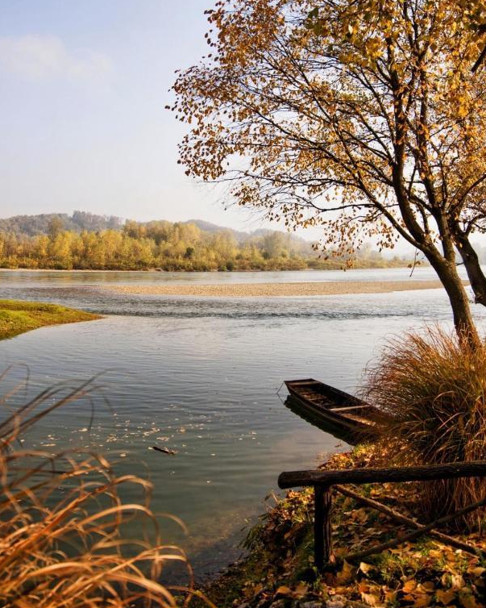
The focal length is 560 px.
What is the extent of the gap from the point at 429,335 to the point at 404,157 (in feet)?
20.1

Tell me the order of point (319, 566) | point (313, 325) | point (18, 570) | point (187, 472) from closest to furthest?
point (18, 570)
point (319, 566)
point (187, 472)
point (313, 325)

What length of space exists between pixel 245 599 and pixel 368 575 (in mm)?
1533

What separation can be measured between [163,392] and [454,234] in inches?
408

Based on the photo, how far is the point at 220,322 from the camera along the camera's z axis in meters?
39.9

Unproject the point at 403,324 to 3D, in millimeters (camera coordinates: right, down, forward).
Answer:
(11651, 1500, 40186)

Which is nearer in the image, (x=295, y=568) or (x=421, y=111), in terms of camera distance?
(x=295, y=568)

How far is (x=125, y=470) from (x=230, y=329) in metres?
25.0

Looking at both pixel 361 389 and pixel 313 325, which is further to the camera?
pixel 313 325

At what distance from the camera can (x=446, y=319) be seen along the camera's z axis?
44.0m

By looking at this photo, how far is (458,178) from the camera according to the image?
14.3 metres

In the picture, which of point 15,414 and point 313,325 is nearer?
point 15,414

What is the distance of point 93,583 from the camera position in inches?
98.7

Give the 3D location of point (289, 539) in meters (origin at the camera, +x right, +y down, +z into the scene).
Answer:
(0.65, 3.25, 7.64)

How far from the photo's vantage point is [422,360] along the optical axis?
273 inches

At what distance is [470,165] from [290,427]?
7901 mm

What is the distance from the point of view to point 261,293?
7479cm

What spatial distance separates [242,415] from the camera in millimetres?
15840

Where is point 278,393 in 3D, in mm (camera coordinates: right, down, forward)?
(1190, 2987, 18595)

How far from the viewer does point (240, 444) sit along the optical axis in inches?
520

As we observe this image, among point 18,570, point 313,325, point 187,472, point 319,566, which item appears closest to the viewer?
point 18,570

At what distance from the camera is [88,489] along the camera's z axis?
1069 centimetres

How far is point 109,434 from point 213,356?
39.3 ft
